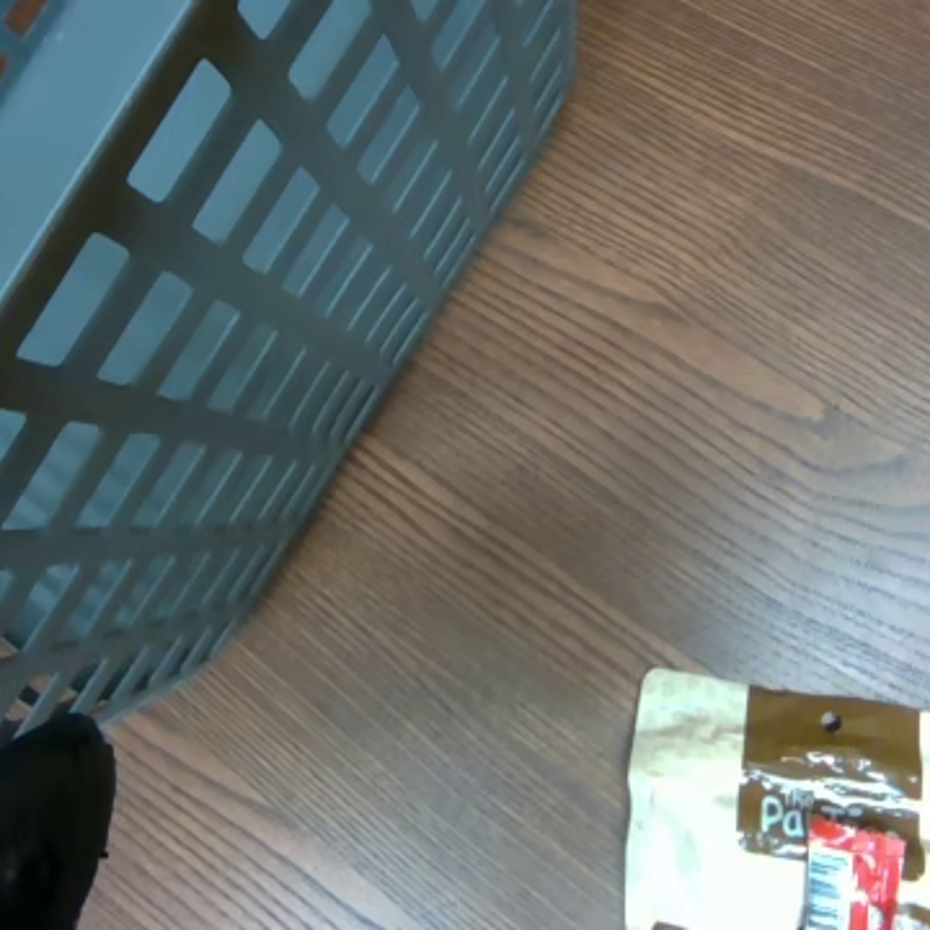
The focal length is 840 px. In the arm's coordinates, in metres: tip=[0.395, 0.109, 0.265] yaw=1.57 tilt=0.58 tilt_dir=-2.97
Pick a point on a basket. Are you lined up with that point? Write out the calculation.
Basket: pixel (104, 337)
Going straight down, the gripper lands at: (613, 618)
Gap right in the image ~ -0.088 m
Gap up in the image ~ 0.065 m
Image right, in the arm's axes = (cos(yaw), sin(yaw)) = (cos(1.57), sin(1.57)) = (0.001, 1.000)
Image up, in the arm's axes = (-sin(yaw), cos(yaw)) = (-1.000, 0.001)
Move = gap right * image right + gap up * image up = -0.088 * (0.001, 1.000) + 0.065 * (-1.000, 0.001) = (-0.065, -0.088) m
New position = tip + move = (0.395, 0.109) + (-0.065, -0.088) = (0.330, 0.021) m
Length of the move = sqrt((-0.065)**2 + (-0.088)**2) = 0.109 m
Lined up (within 0.02 m)? 0.109 >= 0.02, so no
